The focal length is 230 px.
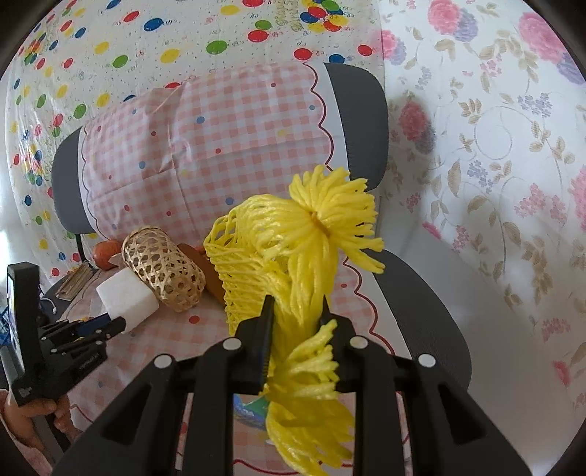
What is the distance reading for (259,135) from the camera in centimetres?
34.6

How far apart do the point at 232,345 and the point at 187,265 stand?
21.6cm

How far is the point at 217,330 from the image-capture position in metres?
0.26

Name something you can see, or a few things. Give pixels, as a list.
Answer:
- yellow mesh net bag (293,256)

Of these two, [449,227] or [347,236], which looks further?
[449,227]

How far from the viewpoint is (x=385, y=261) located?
348mm

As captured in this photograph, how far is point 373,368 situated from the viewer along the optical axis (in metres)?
0.06

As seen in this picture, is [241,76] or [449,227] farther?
[449,227]

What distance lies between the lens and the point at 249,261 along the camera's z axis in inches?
5.15

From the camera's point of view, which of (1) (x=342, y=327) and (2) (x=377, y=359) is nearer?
(2) (x=377, y=359)

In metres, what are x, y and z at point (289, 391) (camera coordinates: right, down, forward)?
(-0.001, 0.057, 0.075)

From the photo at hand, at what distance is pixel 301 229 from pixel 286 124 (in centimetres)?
30.4

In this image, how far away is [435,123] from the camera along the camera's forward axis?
39.3 centimetres

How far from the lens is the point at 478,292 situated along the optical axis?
366 millimetres

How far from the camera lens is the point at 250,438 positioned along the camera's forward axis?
0.14 m

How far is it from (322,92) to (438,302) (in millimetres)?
381

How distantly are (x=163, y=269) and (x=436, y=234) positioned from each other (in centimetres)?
58.0

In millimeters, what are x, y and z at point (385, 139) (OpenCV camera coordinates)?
(168, -195, 351)
